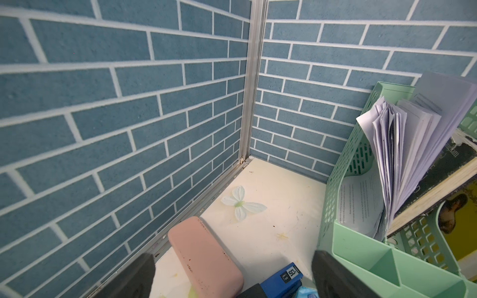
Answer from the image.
State the gripper-frame displacement from the fingertips to the mint-green file organizer seen at 368,255. No need to be exact.
23 centimetres right / 18 centimetres down / 12 centimetres forward

